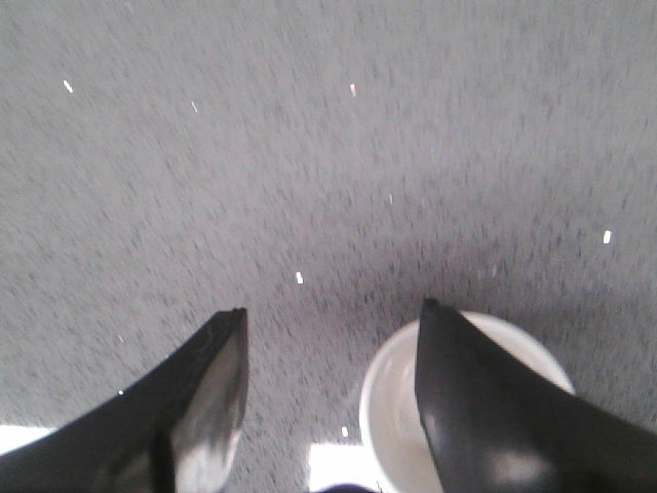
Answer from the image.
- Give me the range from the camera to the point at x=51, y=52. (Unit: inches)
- 18.2 in
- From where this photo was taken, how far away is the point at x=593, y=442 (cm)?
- 6.6 cm
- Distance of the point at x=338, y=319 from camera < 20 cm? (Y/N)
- N
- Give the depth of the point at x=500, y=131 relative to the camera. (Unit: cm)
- 35.0 cm
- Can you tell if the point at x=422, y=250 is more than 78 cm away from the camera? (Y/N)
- N
